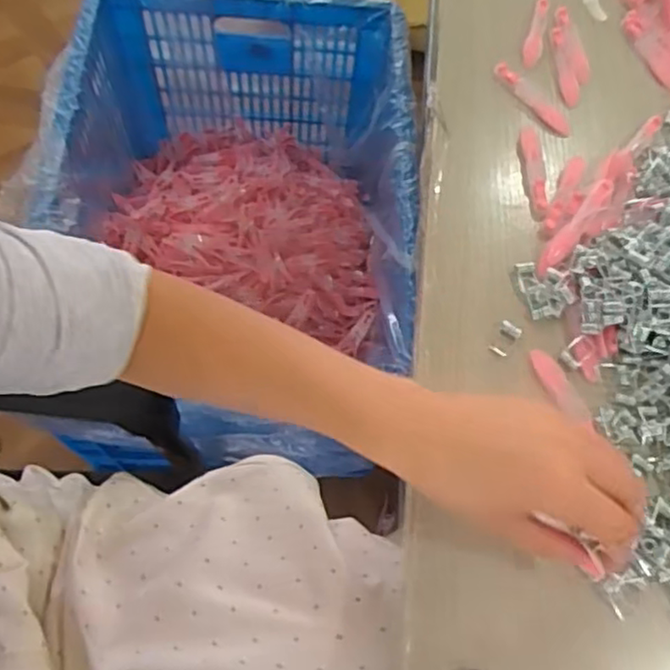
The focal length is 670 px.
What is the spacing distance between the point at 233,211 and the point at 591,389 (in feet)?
2.443

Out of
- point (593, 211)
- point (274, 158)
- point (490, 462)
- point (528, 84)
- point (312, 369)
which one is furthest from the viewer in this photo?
point (274, 158)

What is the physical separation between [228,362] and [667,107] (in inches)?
16.73

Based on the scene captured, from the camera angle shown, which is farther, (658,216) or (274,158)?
(274,158)

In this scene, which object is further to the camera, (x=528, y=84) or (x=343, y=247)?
(x=343, y=247)

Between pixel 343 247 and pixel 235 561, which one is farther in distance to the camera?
pixel 343 247

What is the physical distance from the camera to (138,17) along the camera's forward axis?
1.091 metres

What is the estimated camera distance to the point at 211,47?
1147mm

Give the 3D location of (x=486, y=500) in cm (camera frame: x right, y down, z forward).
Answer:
(7.4, 8.0, 32.4)

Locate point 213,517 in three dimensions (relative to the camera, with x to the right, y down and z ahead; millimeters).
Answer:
(-86, 129, 487)

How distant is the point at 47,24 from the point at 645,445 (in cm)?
163.8

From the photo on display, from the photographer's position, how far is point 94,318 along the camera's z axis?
34.6 cm

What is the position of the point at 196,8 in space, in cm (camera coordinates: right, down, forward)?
(-22.0, -52.5, 107.2)

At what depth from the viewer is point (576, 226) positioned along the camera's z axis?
18.10 inches

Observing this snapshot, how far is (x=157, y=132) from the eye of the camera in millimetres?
1263

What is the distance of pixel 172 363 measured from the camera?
0.378m

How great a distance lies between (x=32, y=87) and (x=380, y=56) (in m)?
0.788

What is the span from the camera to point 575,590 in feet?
1.240

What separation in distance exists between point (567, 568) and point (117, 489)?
34.3cm

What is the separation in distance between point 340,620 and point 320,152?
3.536 feet

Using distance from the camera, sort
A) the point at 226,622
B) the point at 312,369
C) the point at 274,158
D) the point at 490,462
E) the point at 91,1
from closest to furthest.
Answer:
1. the point at 490,462
2. the point at 312,369
3. the point at 226,622
4. the point at 91,1
5. the point at 274,158

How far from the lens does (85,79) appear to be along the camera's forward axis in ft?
3.191

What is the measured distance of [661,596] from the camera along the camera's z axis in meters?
0.375
